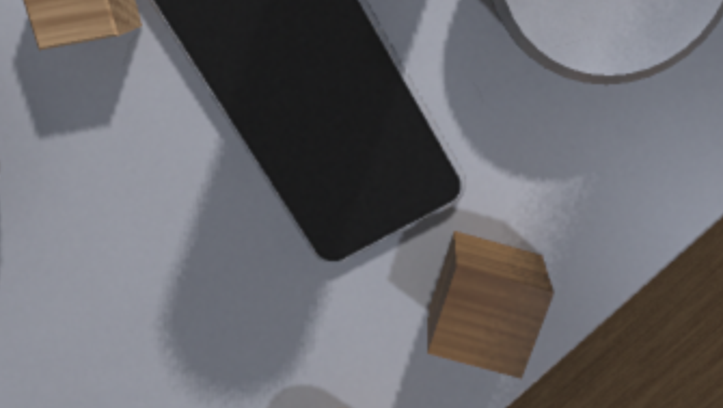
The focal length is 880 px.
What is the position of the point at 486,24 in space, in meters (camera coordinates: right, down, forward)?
(0.047, -0.067, 0.332)

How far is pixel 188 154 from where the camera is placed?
0.357m

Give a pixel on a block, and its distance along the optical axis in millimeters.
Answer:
(488, 305), 327 millimeters

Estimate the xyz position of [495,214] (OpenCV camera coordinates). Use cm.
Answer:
(5.5, 0.4, 35.5)

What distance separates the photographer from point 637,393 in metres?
0.955

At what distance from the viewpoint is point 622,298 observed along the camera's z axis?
1.190 feet

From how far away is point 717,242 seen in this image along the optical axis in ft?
3.423

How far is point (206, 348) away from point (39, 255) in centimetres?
7.9

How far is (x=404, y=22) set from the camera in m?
0.334

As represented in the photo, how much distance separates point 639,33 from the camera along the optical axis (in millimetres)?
294

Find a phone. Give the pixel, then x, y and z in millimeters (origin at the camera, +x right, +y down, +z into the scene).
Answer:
[298,63], at (-23, -52, 334)

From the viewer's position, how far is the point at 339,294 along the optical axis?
1.219ft

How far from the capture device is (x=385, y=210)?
0.349 m
